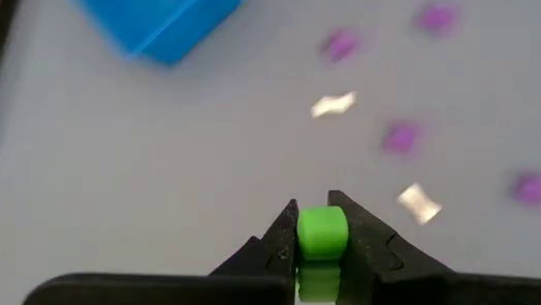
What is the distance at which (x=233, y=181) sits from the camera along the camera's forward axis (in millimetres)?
255

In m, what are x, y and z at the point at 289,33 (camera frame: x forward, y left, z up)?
(0.272, -0.015, 0.096)

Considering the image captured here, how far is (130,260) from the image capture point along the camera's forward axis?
25.6 cm

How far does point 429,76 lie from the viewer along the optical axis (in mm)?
248

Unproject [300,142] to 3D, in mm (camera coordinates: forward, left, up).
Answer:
(253, -22, 7)

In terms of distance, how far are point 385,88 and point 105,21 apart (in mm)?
210

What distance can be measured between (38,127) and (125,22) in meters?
0.120

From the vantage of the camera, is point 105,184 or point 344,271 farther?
point 105,184

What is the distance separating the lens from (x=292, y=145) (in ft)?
0.832

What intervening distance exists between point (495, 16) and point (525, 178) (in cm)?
12.2

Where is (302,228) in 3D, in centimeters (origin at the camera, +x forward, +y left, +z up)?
(8.0, -0.7, -1.8)

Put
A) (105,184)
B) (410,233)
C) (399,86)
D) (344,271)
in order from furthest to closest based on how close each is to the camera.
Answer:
(105,184) > (399,86) > (410,233) > (344,271)

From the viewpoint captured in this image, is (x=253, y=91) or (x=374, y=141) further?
(x=253, y=91)

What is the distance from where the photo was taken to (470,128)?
237 mm

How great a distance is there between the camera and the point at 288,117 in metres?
0.258

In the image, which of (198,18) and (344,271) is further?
(198,18)

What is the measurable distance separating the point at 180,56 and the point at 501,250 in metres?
0.274

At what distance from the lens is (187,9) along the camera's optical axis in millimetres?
229

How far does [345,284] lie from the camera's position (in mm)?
72

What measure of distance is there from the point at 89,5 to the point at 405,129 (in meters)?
0.247

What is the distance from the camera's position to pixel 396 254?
6.6 centimetres

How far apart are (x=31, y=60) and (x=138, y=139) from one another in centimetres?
13.9

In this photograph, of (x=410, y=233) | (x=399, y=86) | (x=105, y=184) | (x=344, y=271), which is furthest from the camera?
(x=105, y=184)
